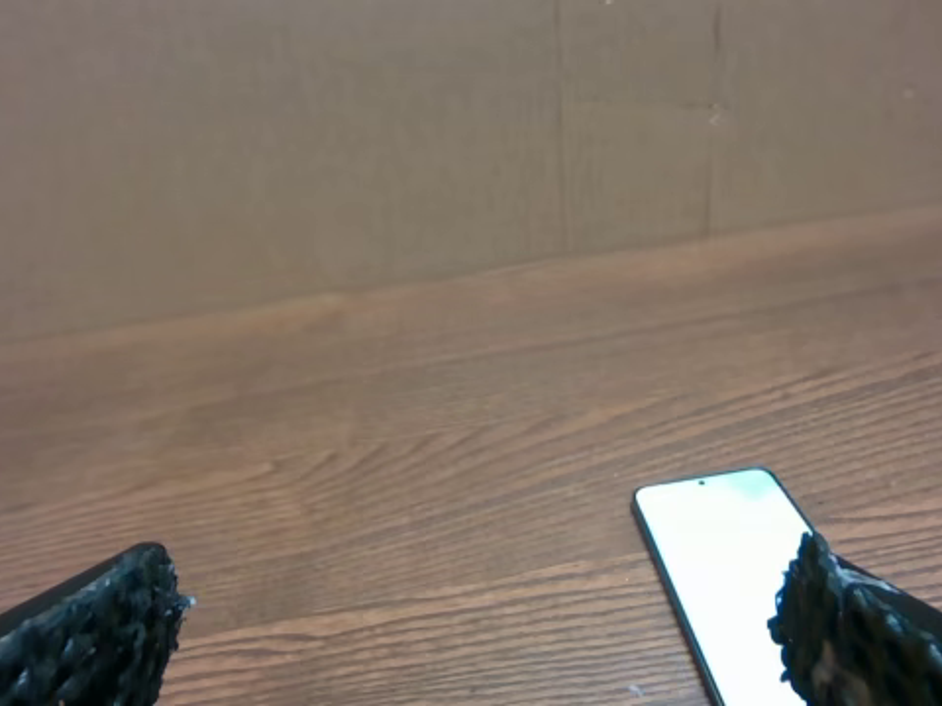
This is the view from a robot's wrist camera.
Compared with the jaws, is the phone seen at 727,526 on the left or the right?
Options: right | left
right
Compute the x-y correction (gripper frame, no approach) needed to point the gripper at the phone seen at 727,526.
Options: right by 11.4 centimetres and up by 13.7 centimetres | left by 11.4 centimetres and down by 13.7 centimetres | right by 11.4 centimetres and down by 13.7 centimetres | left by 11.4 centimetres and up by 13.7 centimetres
right by 11.4 centimetres and down by 13.7 centimetres
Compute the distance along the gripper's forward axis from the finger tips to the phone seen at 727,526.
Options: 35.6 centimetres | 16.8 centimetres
16.8 centimetres
